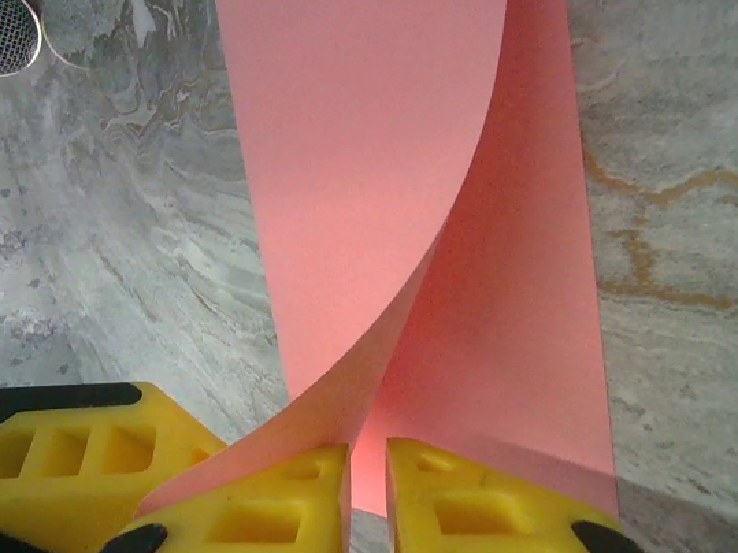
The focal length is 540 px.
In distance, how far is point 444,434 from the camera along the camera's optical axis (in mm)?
121

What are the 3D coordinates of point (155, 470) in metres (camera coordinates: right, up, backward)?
(-0.041, -0.037, -0.102)

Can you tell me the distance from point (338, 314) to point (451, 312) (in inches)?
1.70

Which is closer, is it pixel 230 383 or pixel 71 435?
pixel 71 435

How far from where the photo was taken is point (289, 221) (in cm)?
15.0

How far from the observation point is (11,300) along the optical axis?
0.644 metres

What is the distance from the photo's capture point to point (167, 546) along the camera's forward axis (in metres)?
0.061

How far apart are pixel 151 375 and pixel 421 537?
0.331m

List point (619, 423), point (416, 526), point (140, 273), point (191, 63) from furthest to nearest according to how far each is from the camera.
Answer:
point (140, 273) → point (191, 63) → point (619, 423) → point (416, 526)

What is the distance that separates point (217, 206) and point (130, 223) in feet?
0.395

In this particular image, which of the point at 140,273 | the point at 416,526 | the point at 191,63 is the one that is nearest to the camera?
the point at 416,526

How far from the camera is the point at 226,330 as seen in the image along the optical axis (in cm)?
22.0

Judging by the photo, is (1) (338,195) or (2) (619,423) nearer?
(2) (619,423)

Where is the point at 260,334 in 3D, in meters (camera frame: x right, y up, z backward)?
(-0.039, -0.021, -0.194)

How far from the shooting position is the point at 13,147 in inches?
21.64

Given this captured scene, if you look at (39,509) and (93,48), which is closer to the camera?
(39,509)

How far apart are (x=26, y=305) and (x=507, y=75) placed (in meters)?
0.726

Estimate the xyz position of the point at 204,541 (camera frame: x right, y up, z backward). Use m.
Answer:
(-0.019, -0.031, -0.063)

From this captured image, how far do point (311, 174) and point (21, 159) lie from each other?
519mm

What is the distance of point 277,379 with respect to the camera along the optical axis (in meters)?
0.195

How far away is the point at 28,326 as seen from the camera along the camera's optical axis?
65.4cm

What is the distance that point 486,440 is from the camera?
4.41 inches

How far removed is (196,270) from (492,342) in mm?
158
